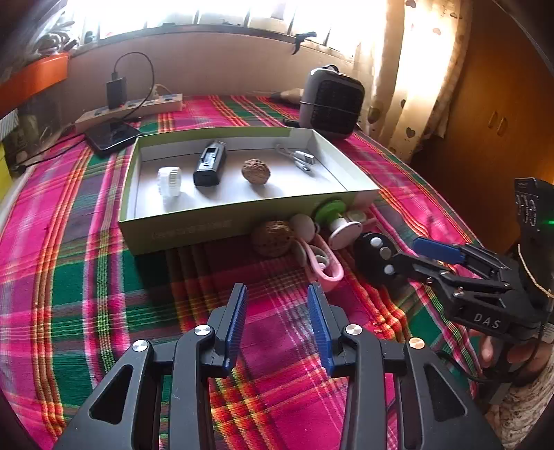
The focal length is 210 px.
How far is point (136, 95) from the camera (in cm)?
37.4
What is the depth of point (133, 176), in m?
0.168
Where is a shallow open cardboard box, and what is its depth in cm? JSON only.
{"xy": [194, 232], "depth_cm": 14.6}
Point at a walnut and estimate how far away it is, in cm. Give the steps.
Position in the image: (255, 171)
Opposite edges: (244, 161), (267, 181)
Apparent span = √((267 - 244)² + (181 - 161)²) = 30 px
Physical span ≈ 3.1 cm
Distance = focal length × physical span / apparent span = 210 × 3.1 / 30 = 21.7 cm
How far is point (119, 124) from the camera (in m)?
0.267
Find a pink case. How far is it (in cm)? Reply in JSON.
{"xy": [324, 265], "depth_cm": 15.2}
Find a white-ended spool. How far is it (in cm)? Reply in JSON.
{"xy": [345, 234], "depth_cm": 17.0}
